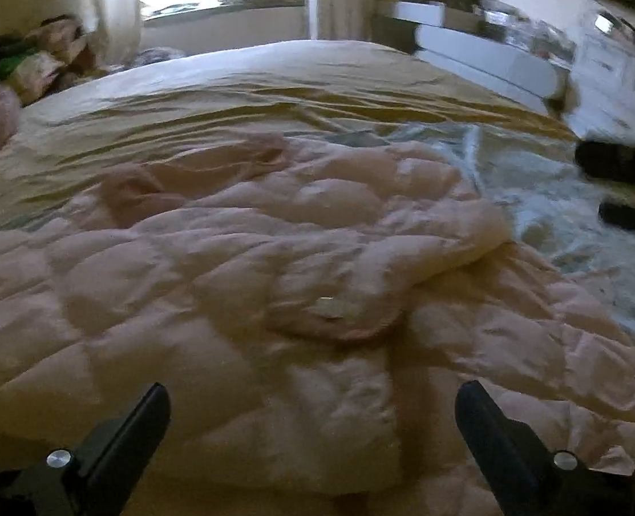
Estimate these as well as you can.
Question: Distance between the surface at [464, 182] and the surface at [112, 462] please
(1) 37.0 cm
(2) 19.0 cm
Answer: (1)

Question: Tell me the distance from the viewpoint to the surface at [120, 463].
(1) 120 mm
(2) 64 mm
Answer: (2)

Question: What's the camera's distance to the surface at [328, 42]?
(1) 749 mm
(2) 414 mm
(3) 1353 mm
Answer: (3)

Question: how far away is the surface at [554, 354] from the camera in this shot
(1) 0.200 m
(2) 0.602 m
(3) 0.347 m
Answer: (1)

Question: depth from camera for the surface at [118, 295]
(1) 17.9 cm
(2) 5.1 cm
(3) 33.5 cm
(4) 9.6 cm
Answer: (1)

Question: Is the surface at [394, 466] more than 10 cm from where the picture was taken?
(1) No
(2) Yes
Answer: (2)

